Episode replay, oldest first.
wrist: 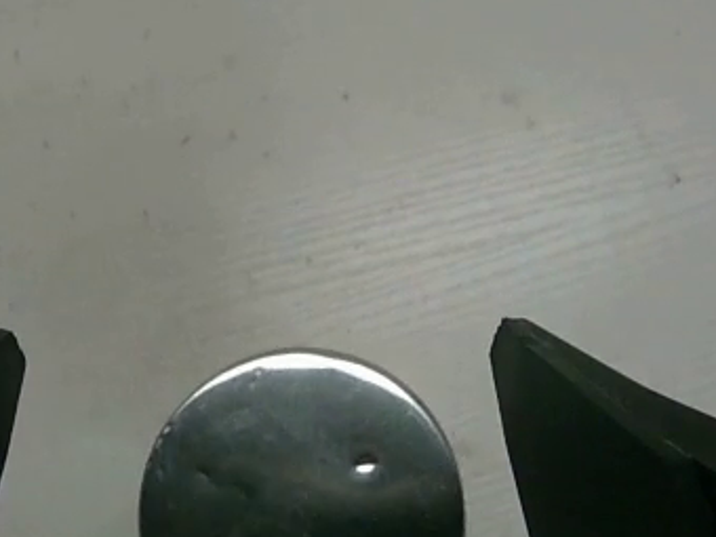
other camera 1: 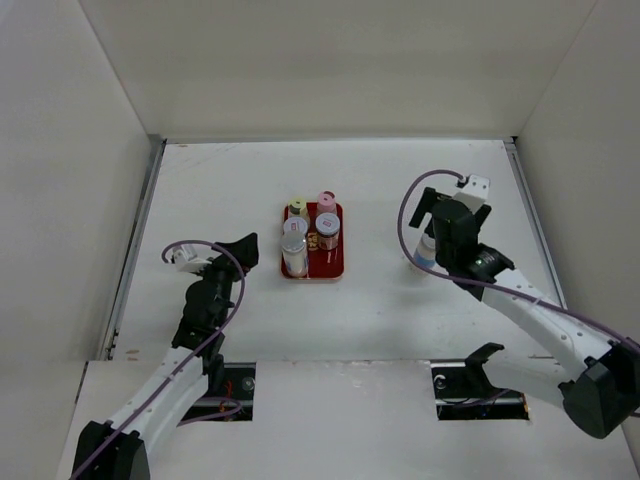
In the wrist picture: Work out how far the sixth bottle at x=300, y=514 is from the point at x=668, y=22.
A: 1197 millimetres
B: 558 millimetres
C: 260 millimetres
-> C
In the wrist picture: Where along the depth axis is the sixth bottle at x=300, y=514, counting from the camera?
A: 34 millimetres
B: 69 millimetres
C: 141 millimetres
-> C
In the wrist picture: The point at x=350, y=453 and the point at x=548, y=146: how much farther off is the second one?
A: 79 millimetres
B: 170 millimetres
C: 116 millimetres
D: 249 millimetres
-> B
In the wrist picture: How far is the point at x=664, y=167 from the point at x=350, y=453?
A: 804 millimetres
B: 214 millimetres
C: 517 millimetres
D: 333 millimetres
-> B
